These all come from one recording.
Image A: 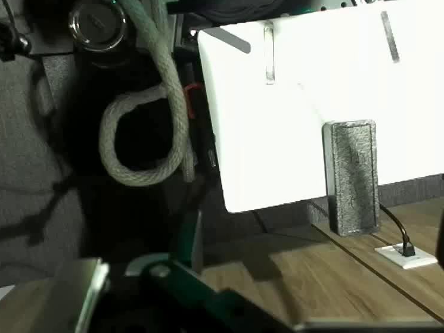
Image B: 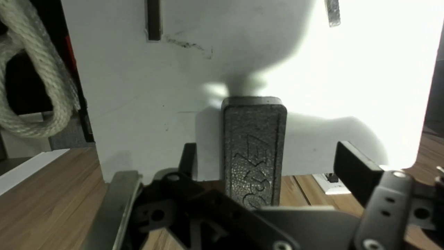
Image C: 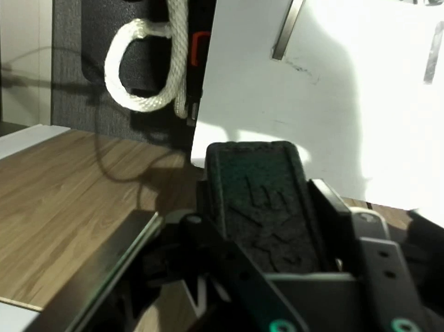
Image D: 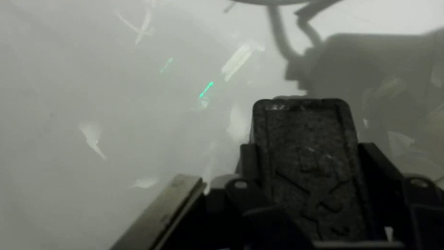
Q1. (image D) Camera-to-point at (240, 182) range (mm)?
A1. 124 millimeters

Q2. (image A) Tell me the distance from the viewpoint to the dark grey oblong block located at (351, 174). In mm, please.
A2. 480 millimeters

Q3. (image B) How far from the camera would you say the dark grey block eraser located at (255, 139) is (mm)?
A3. 218 millimeters

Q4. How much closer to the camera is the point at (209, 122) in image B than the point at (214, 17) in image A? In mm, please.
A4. 244 millimeters

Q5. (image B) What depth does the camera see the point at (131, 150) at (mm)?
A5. 241 millimeters

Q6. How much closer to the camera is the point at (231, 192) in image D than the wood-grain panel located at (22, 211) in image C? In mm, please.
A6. 567 millimeters

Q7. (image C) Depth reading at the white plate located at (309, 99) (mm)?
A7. 359 millimeters

